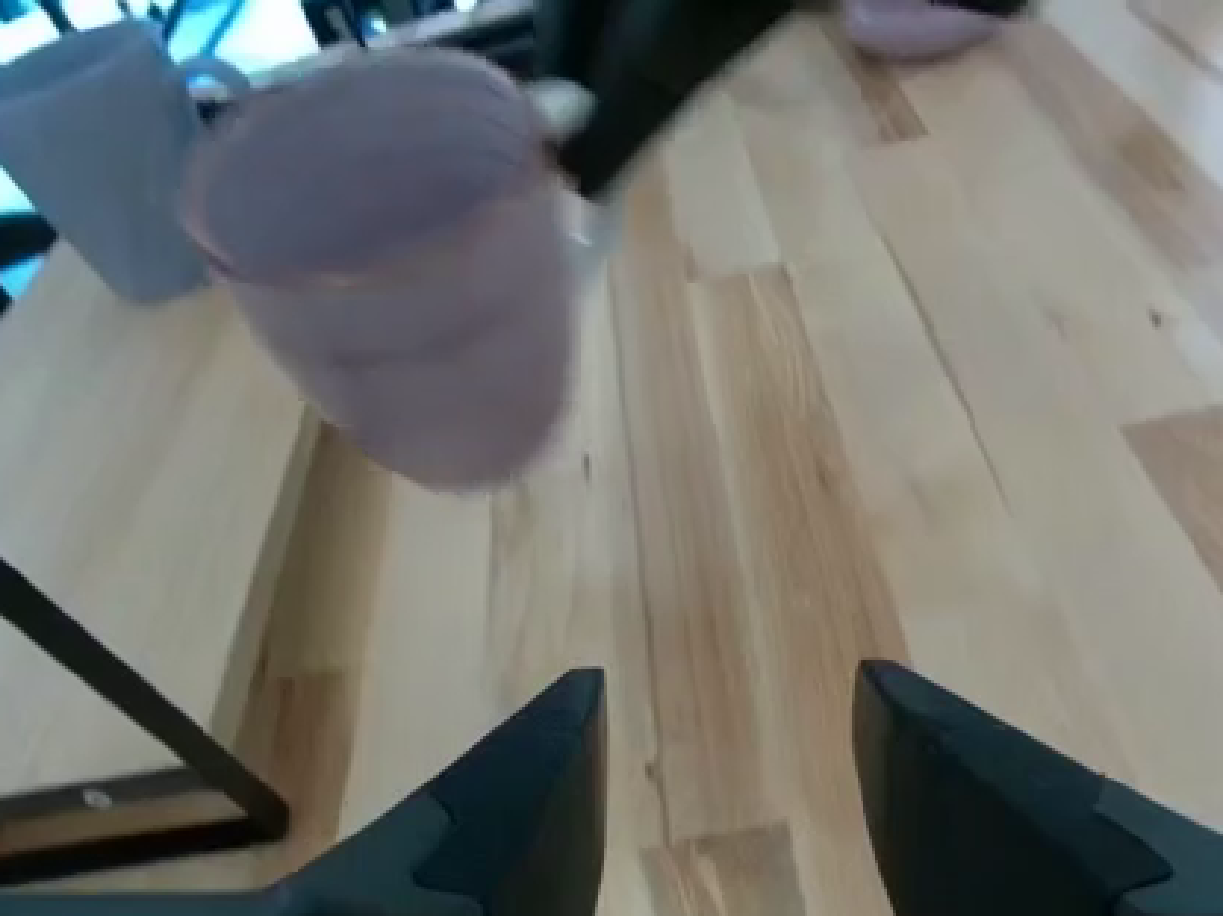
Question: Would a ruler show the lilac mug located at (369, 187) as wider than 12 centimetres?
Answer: No.

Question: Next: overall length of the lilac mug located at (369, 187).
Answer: 11.5 centimetres.

